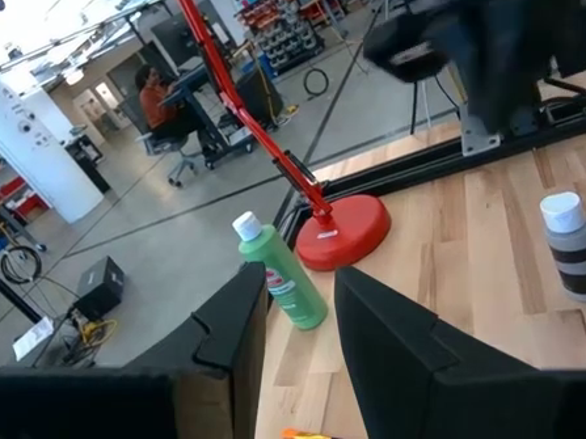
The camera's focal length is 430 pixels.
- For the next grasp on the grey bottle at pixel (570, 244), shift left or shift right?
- Right.
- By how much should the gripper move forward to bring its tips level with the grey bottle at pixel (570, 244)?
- About 0.208 meters.
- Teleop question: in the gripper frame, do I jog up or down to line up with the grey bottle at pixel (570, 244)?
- Down.
